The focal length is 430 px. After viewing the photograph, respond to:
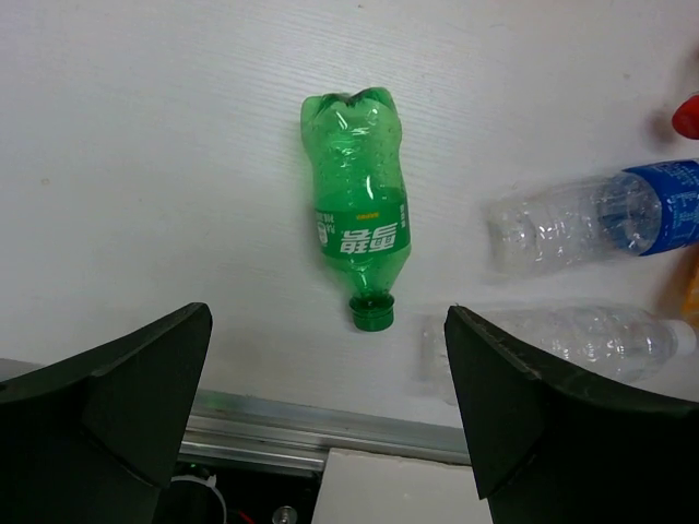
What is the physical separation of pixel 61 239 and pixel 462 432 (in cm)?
33.8

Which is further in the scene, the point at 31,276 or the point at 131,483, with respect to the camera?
the point at 31,276

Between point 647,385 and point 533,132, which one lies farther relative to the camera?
point 647,385

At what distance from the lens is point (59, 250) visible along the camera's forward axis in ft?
0.953

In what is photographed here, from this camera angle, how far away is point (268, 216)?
0.305 m

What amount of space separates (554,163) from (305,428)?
0.928 feet

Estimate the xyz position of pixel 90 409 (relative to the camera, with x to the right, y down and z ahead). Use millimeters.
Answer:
(-48, 27, 81)

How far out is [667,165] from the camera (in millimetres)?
300

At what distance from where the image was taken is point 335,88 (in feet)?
0.975

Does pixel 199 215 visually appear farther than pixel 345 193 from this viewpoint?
Yes

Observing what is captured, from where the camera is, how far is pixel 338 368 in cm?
33.0

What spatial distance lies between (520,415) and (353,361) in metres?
0.249

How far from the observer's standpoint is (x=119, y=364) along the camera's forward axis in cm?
9.1

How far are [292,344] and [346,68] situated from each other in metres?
0.202

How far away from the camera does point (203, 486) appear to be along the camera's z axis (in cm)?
31.1

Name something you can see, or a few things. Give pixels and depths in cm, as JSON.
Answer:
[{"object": "green bottle", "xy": [358, 224], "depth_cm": 25.6}]

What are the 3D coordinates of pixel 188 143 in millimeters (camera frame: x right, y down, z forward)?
(-104, -84, 291)

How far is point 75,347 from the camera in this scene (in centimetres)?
30.2
